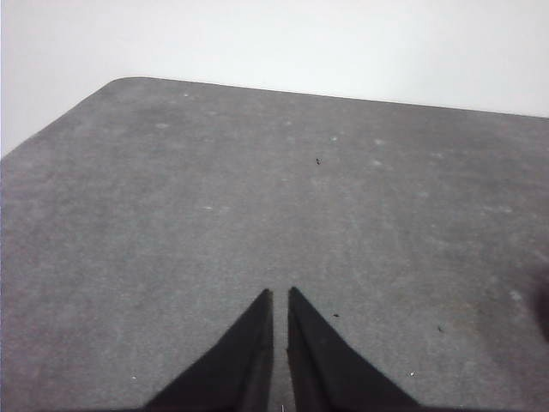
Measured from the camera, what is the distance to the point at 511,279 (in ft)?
1.08

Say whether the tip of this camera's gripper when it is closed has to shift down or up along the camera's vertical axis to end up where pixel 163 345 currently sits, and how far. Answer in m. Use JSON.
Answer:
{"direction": "down", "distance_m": 0.057}

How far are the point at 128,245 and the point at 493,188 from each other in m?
0.41

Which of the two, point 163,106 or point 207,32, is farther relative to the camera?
point 207,32

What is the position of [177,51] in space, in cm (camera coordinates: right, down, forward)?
(-17.8, -26.6, 67.3)

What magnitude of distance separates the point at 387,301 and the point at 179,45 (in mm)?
569

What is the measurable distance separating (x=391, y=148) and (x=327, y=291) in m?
0.31

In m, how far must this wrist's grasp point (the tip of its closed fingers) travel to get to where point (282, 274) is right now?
0.19

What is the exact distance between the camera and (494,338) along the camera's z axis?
0.27 metres

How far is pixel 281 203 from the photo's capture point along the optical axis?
0.40 m

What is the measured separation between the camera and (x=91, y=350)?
0.775 ft

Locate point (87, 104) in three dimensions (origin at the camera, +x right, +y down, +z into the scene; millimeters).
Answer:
(-283, -149, 572)

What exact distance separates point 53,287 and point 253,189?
205mm

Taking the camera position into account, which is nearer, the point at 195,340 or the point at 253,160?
the point at 195,340

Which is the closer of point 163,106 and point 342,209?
point 342,209

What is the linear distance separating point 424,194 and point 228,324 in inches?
11.08

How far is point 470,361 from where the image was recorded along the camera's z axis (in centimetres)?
25.6

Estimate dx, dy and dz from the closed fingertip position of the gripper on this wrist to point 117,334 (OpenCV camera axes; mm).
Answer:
(-104, 51, 124)

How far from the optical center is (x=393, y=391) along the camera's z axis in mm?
71

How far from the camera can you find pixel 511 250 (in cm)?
36.5

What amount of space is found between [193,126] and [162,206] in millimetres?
204

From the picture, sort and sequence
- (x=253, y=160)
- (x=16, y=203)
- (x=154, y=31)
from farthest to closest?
(x=154, y=31) → (x=253, y=160) → (x=16, y=203)

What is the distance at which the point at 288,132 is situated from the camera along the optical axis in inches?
21.90

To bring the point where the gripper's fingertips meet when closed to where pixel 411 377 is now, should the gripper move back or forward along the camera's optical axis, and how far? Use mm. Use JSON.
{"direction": "forward", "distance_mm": 118}

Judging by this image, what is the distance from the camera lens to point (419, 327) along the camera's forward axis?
0.28 metres

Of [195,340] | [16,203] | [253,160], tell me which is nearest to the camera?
[195,340]

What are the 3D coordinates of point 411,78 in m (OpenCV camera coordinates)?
(0.233, -0.229, 0.699)
